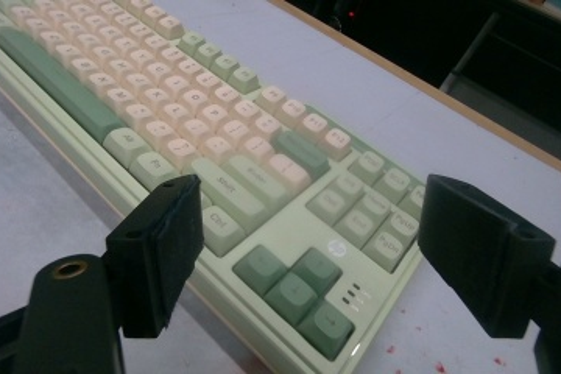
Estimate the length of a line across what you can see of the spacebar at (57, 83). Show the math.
Real span ≈ 1.6 cm
Edge pixels: (49, 92), (67, 73)
Span in pixels = √((67 - 49)² + (92 - 73)²) = 26 px
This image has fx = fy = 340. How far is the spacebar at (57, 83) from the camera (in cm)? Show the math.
Depth = focal length × real span / span in pixels = 340 × 1.6 / 26 = 20.9 cm
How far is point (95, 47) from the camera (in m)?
0.235
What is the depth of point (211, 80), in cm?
23.5
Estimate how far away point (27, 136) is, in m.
0.199
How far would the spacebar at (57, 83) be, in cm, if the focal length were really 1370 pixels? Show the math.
Depth = focal length × real span / span in pixels = 1370 × 1.6 / 26 = 84.3 cm
